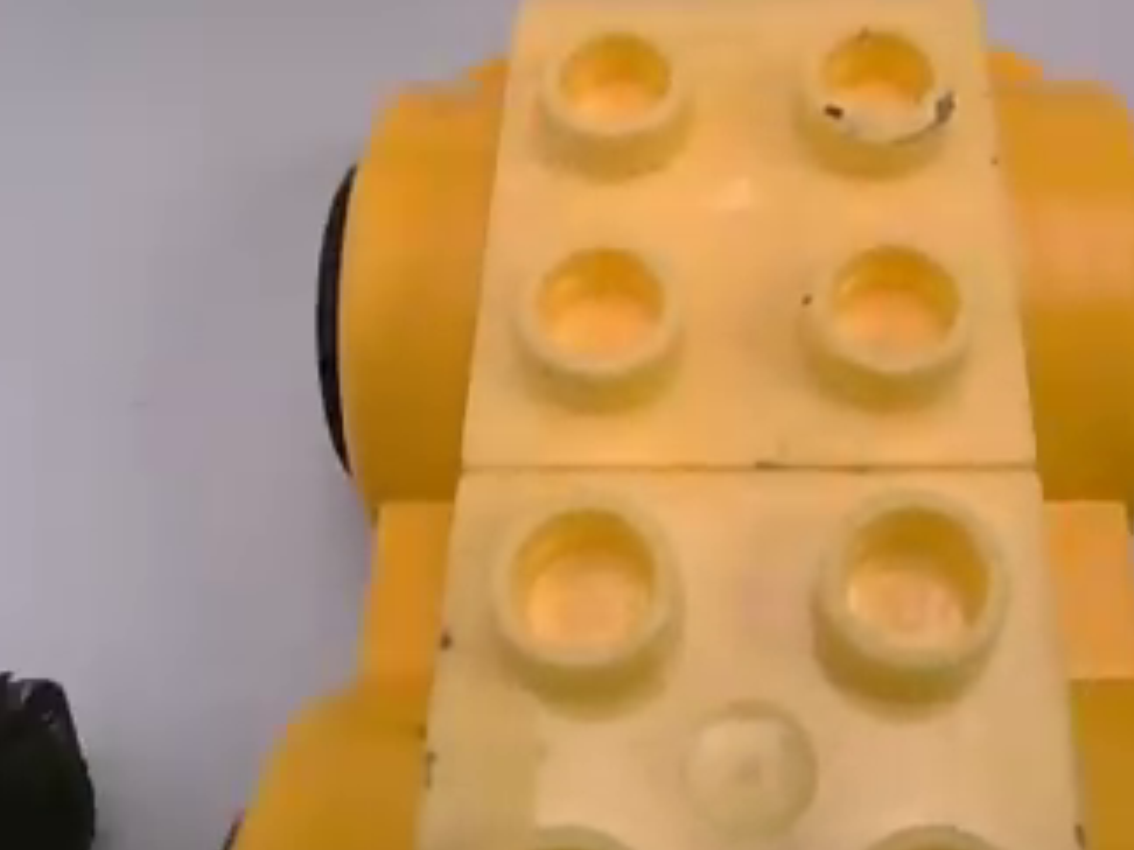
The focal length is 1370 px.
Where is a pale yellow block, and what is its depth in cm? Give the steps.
Pixel: (719, 145)
Opposite edges: (491, 223), (1006, 223)
Size in the image = 1006 - 491 = 515 px
True size ≈ 3.1 cm
Depth = focal length × true size / size in the image = 1370 × 3.1 / 515 = 8.2 cm
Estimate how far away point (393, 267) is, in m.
0.090
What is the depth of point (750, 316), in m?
0.080
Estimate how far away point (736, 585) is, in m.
0.071
